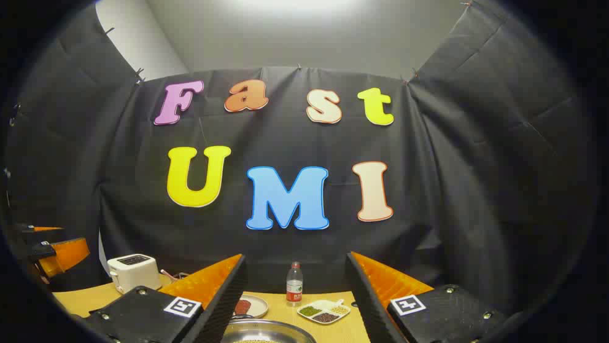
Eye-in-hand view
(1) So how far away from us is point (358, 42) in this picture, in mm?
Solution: The camera is 1823 millimetres from point (358, 42).
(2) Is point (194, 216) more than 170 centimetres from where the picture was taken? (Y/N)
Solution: N
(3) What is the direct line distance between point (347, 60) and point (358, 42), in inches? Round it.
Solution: Best guess: 14 inches.
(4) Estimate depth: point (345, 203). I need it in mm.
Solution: I'd say 836 millimetres.
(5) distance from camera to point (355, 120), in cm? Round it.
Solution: Around 97 centimetres.
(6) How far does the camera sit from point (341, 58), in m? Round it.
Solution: Roughly 2.10 metres from the viewpoint.
